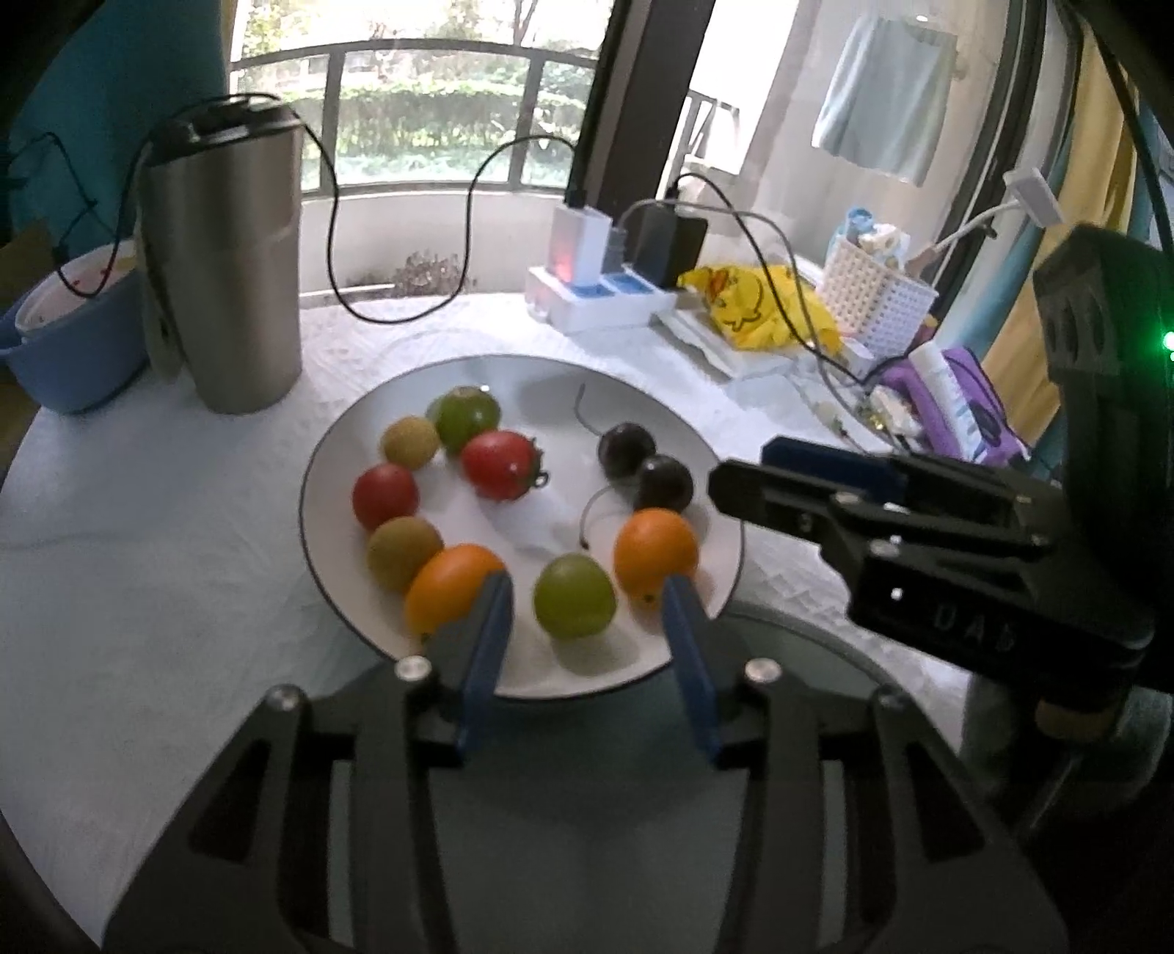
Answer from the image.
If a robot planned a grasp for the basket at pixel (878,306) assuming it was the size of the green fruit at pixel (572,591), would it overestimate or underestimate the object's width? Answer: underestimate
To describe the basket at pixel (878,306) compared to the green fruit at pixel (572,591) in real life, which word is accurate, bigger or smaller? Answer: bigger
